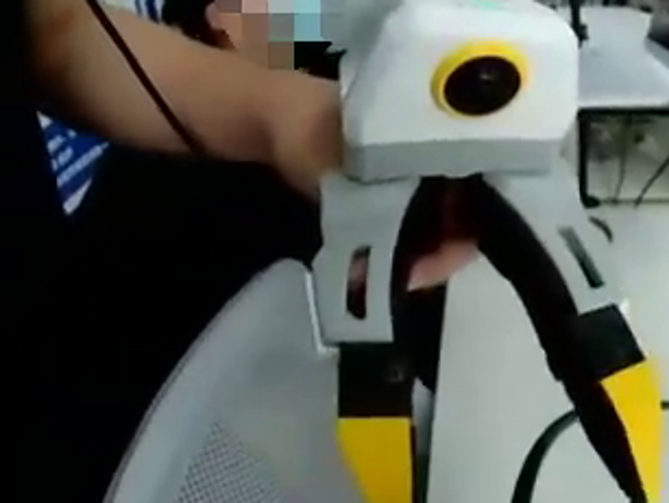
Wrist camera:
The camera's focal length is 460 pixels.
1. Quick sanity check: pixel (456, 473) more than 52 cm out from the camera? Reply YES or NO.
NO.
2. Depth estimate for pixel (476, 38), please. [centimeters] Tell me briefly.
From the viewpoint of this photo, pixel (476, 38) is 11.1 cm away.
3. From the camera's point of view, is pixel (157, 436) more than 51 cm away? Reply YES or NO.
NO.
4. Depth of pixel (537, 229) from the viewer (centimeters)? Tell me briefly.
The range from the camera to pixel (537, 229) is 14.2 cm.
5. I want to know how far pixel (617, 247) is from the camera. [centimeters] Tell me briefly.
From the viewpoint of this photo, pixel (617, 247) is 43.2 cm away.
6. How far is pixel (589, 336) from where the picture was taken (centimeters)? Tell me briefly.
Pixel (589, 336) lies at roughly 11.9 cm from the camera.
